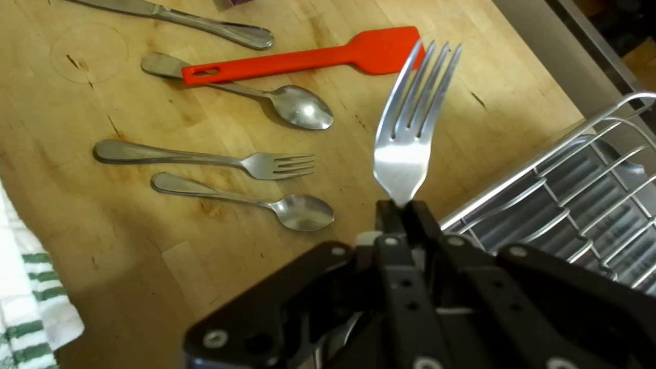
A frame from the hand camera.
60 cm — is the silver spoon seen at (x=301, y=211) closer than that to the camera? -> yep
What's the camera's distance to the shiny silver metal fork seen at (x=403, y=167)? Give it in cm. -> 16.5 cm
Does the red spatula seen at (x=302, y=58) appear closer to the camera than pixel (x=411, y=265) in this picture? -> nope
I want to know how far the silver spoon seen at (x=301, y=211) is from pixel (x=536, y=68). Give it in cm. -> 33.1 cm
